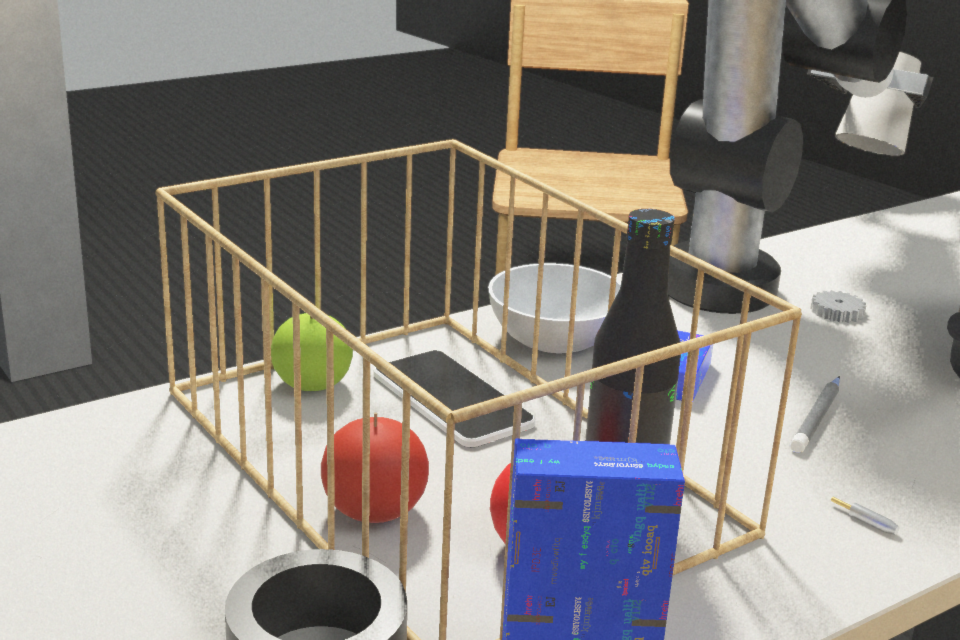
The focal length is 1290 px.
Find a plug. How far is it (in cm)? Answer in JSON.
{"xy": [869, 516], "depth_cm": 93.7}
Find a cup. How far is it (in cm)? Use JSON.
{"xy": [880, 117], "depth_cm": 154.7}
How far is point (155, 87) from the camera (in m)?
5.273
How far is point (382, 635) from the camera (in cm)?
73.3
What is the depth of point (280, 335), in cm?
106.5
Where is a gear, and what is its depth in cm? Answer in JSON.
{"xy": [838, 306], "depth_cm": 126.7}
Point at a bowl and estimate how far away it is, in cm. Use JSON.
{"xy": [553, 305], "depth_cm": 123.4}
